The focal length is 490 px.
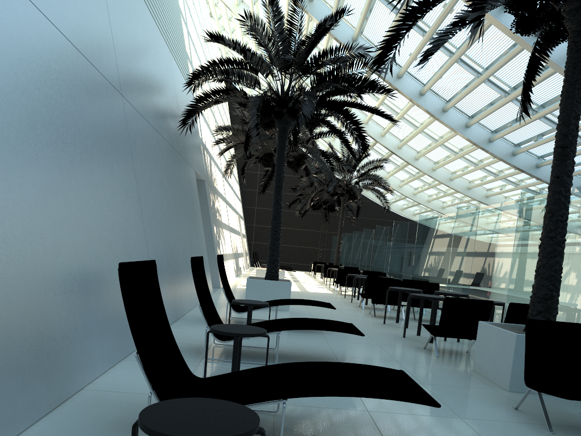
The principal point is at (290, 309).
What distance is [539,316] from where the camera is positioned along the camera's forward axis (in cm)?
584

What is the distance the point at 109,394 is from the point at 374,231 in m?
19.1

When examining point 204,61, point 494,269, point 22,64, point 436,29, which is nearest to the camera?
point 22,64

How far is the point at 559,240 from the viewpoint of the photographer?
573 cm

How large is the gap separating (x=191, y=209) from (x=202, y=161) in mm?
4144

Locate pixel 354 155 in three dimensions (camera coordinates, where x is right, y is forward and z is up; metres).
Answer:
(1.62, 12.43, 3.87)

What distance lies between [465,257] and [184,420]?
32.5 feet

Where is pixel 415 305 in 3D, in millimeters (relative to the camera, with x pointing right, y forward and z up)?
(3003, 11876, 106)

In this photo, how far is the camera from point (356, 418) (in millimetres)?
4060

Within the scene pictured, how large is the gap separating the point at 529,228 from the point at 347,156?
16003mm

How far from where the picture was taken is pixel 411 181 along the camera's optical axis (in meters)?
26.8

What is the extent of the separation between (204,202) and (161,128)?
571 cm

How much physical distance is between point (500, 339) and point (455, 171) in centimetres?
1924

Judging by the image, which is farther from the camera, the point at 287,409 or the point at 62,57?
the point at 62,57

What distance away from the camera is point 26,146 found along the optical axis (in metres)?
3.77

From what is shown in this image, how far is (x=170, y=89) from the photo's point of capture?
35.4ft

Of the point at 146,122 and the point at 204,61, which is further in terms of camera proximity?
the point at 204,61

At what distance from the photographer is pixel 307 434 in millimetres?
3616

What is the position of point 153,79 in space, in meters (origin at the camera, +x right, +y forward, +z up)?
(-2.51, 9.05, 4.21)

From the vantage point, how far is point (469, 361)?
6971 mm

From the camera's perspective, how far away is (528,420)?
14.6 feet

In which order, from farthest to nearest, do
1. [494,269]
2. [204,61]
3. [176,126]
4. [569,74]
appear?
[204,61] → [176,126] → [494,269] → [569,74]

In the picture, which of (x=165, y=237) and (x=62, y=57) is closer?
(x=62, y=57)
